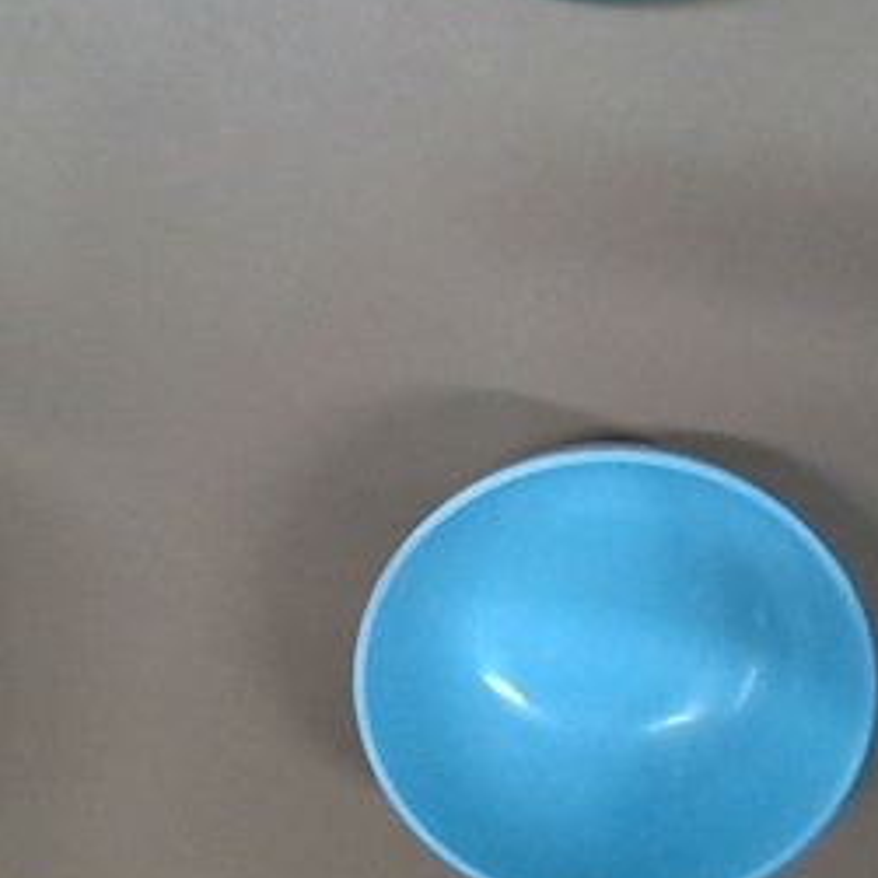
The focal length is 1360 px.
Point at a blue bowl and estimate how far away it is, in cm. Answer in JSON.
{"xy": [613, 662], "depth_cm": 39.5}
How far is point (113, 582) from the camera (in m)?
0.410
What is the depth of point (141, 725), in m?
0.425
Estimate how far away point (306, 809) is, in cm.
43.2
